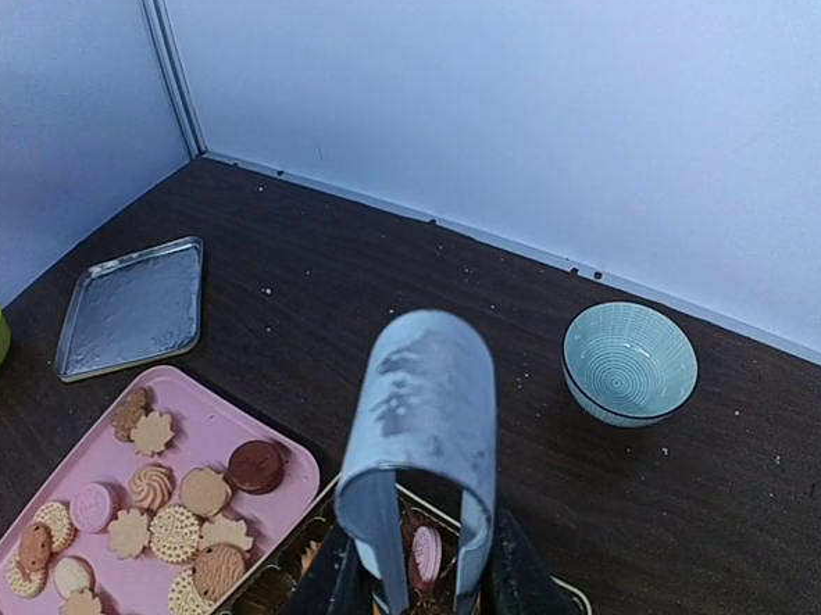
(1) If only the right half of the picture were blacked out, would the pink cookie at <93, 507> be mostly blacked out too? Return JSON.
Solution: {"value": "no"}
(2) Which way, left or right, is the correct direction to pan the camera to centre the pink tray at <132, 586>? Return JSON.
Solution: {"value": "left"}
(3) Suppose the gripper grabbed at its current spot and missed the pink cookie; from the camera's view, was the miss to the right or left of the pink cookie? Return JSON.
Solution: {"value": "right"}
